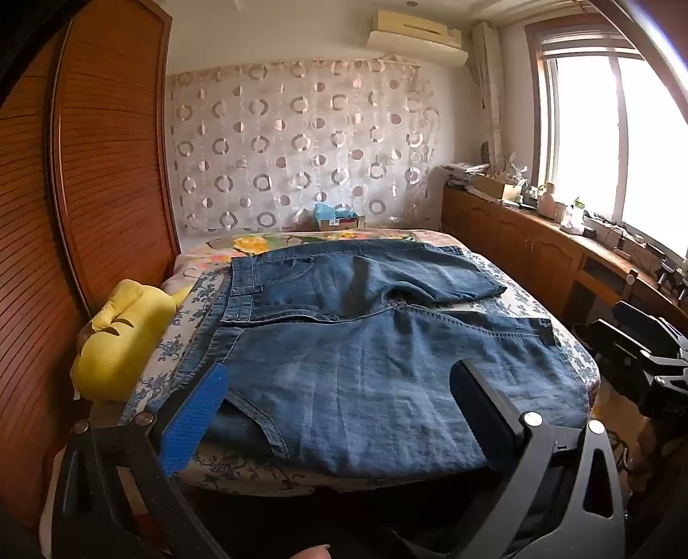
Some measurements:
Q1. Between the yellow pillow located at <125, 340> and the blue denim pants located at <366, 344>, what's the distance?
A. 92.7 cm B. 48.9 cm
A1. B

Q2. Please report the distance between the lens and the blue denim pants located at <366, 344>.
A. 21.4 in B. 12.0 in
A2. B

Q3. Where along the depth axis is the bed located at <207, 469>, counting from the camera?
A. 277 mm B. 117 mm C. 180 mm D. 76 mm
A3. C

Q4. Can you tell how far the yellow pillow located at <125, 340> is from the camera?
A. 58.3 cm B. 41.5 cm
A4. B

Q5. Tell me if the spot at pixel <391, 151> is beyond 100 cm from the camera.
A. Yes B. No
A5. A

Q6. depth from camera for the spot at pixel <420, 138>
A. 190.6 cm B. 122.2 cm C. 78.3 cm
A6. A

